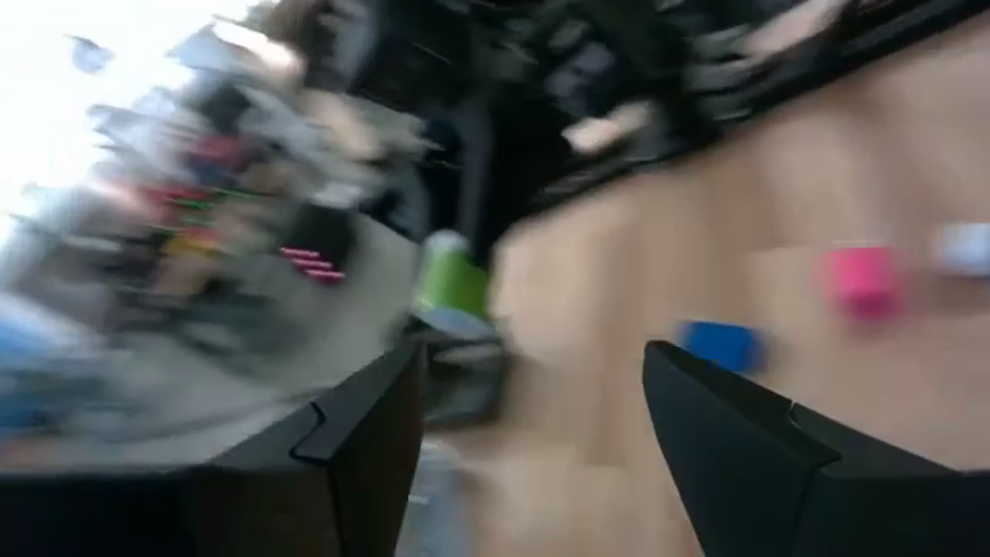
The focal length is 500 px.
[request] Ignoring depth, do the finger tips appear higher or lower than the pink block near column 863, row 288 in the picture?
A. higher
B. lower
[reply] B
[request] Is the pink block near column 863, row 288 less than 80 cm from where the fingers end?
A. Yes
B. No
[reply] A
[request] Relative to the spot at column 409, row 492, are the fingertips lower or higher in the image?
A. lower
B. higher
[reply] B
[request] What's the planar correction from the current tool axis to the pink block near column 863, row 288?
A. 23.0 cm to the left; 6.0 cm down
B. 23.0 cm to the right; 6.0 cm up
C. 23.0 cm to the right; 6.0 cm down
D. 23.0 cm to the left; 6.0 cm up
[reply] C
